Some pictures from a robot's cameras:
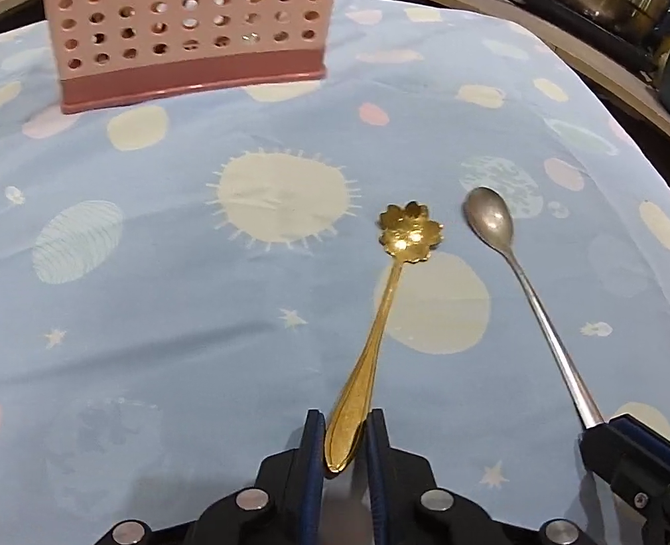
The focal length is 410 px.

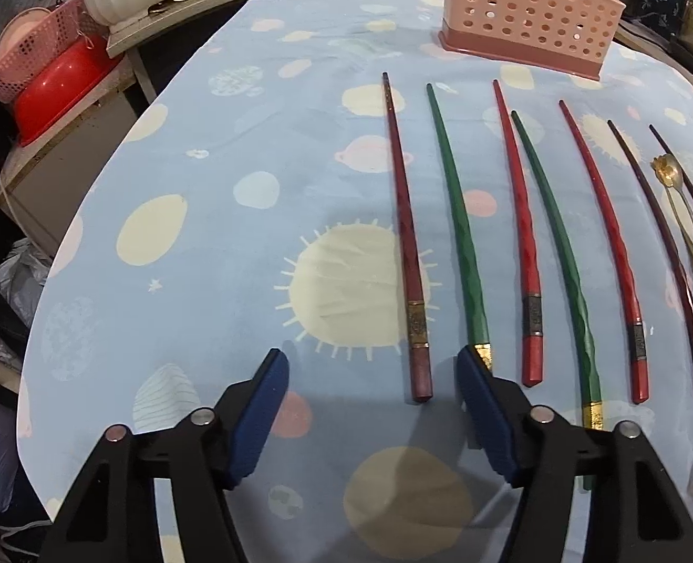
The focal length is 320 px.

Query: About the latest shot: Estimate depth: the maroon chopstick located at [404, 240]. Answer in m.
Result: 0.148 metres
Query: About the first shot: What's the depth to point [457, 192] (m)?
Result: 0.204 metres
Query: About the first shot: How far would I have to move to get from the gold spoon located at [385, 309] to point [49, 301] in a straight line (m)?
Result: 0.137 metres
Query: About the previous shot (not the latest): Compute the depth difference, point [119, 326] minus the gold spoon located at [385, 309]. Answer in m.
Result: -0.021 metres
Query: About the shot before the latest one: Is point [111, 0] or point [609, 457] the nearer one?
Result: Point [609, 457]
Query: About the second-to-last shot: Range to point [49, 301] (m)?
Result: 0.136 metres
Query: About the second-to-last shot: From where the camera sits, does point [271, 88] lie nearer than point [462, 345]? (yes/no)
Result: No
